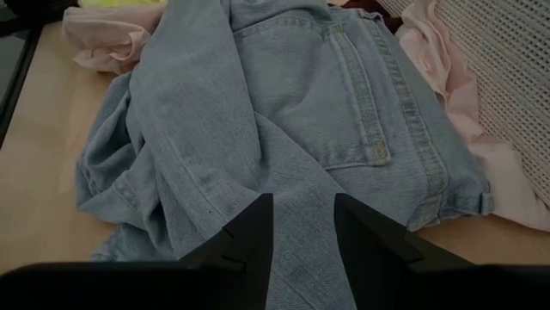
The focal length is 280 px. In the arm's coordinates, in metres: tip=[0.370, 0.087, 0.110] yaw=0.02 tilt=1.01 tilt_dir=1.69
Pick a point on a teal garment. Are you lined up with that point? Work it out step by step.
Teal garment: at (273, 102)
Going straight down, the gripper lands at: (310, 248)
Gap right in the image ≈ -0.021 m
Gap up in the image ≈ 0.110 m
Image right, in the arm's axes = (cos(yaw), sin(yaw)) = (cos(0.02), sin(0.02)) = (1.000, 0.020)
Image up, in the arm's axes = (-sin(yaw), cos(yaw)) = (-0.020, 1.000)
Move = gap right × image right + gap up × image up = -0.021 × (1.000, 0.020) + 0.110 × (-0.020, 1.000) = (-0.023, 0.110) m
Target = tip + move = (0.370, 0.087) + (-0.023, 0.110) = (0.347, 0.197) m
Distance to move = √((-0.023)² + 0.110²) = 0.112 m
Lined up (within 0.02 m)? 0.112 ≥ 0.02, so no
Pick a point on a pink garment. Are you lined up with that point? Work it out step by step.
Pink garment: at (440, 60)
Going straight down, the gripper lands at: (310, 248)
Gap right in the image ≈ 0.116 m
Gap up in the image ≈ 0.148 m
Image right, in the arm's axes = (cos(yaw), sin(yaw)) = (cos(0.02), sin(0.02)) = (1.000, 0.020)
Image up, in the arm's axes = (-sin(yaw), cos(yaw)) = (-0.020, 1.000)
Move = gap right × image right + gap up × image up = 0.116 × (1.000, 0.020) + 0.148 × (-0.020, 1.000) = (0.113, 0.150) m
Target = tip + move = (0.370, 0.087) + (0.113, 0.150) = (0.483, 0.237) m
Distance to move = √(0.113² + 0.150²) = 0.188 m
Lined up (within 0.02 m)? 0.188 ≥ 0.02, so no
